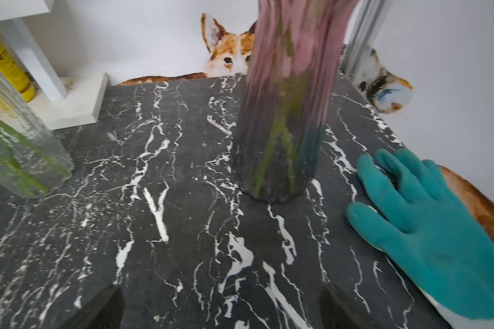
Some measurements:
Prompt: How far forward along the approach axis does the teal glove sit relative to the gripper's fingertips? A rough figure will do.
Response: Depth-wise, along the approach, the teal glove lies in front of the fingers by 97mm.

